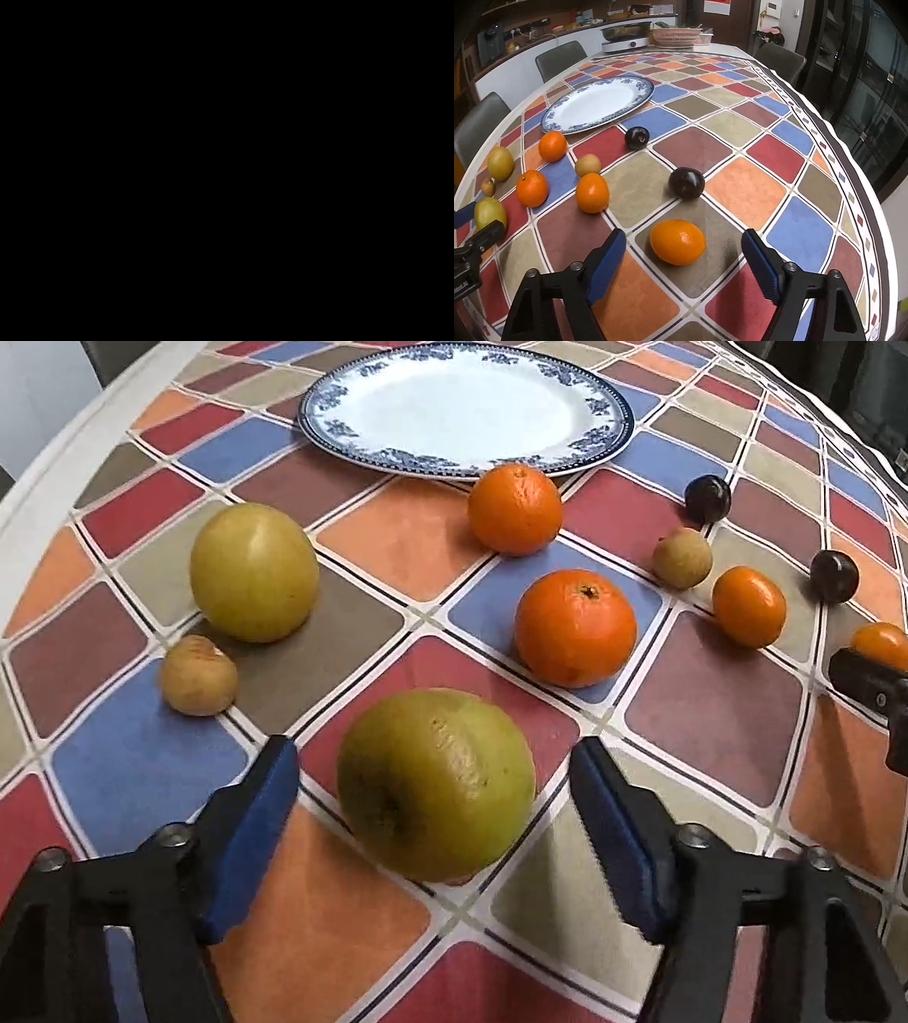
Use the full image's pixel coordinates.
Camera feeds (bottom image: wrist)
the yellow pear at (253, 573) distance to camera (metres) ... 0.14
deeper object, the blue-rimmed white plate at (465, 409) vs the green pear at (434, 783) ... blue-rimmed white plate
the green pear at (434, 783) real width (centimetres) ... 5
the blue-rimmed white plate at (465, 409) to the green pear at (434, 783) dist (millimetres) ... 256
